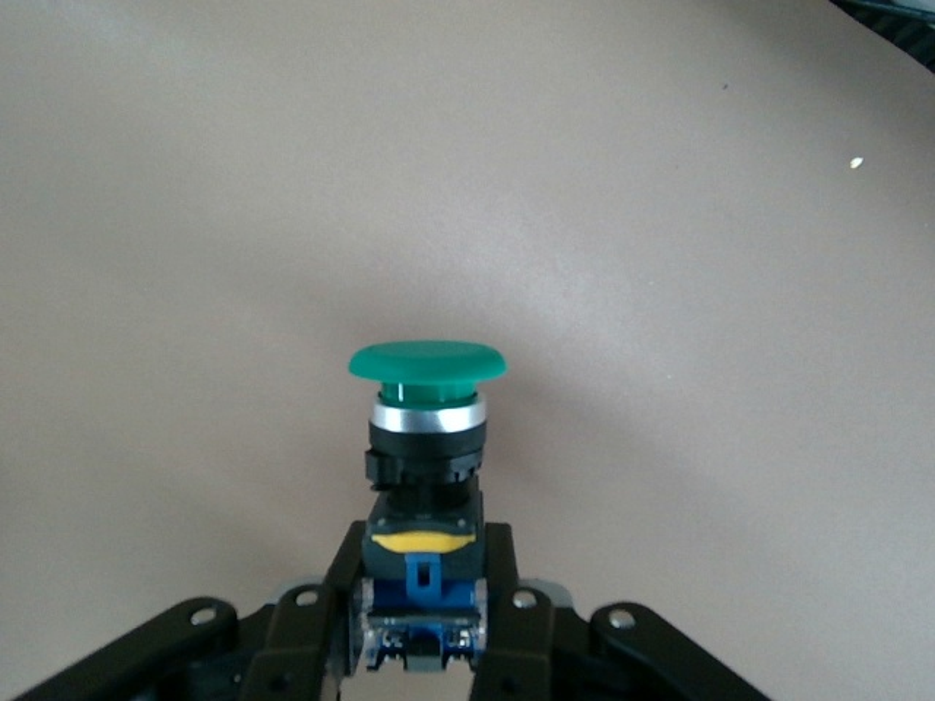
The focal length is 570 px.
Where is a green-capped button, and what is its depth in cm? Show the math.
Pixel: (424, 373)
Opposite edges: (354, 374), (501, 374)
Span in pixels = 501 - 354 = 147 px
True span ≈ 3.6 cm
Distance from the camera = focal length × true span / span in pixels = 570 × 3.6 / 147 = 14.0 cm
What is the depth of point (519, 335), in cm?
31.9
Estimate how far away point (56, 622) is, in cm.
34.9
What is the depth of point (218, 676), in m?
0.10
